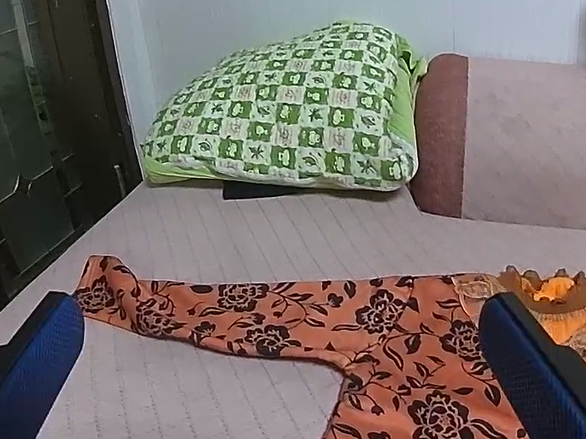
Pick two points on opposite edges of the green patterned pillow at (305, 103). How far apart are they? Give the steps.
Physical size ≈ 47.5 cm
Edge pixels: (171, 99), (413, 107)
Apparent size = √((413 - 171)² + (107 - 99)²) = 242 px
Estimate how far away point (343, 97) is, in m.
0.789
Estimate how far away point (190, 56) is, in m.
1.225
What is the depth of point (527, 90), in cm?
75.5
